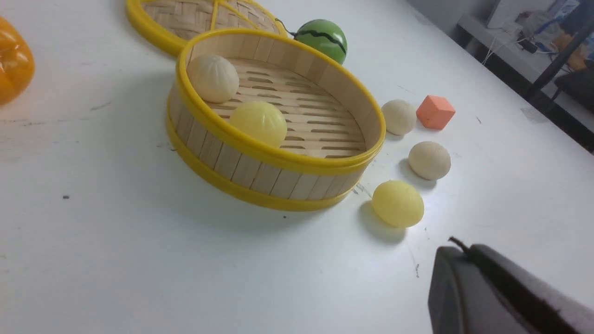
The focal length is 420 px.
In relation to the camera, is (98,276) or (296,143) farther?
(296,143)

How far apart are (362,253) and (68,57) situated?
0.356m

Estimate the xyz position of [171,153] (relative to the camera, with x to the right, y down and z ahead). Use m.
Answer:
(-0.119, -0.017, 0.393)

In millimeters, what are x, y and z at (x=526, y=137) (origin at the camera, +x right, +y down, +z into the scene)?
(399, -61, 742)

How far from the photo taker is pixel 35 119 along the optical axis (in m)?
0.360

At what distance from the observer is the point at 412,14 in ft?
3.321

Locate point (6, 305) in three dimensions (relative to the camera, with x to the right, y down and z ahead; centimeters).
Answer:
(-17.7, 8.1, 25.4)

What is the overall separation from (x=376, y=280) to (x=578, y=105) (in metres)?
0.928

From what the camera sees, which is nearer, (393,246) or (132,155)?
(132,155)

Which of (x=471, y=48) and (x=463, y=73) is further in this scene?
(x=471, y=48)

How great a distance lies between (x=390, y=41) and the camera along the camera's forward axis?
32.58 inches

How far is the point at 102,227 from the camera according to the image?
31.4cm

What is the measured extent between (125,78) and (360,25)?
51.9 cm

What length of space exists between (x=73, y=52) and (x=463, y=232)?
467mm

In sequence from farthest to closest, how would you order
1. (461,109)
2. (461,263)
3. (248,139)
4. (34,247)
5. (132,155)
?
(461,109)
(132,155)
(248,139)
(34,247)
(461,263)

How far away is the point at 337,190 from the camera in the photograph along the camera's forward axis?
1.331 feet

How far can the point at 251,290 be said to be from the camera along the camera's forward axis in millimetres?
324

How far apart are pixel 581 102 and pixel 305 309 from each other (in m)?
1.006

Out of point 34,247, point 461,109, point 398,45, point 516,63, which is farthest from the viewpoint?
point 516,63

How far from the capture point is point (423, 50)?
0.863m

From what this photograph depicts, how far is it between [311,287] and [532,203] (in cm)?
39.8

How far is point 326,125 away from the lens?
18.68 inches

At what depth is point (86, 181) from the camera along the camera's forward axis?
13.25 inches
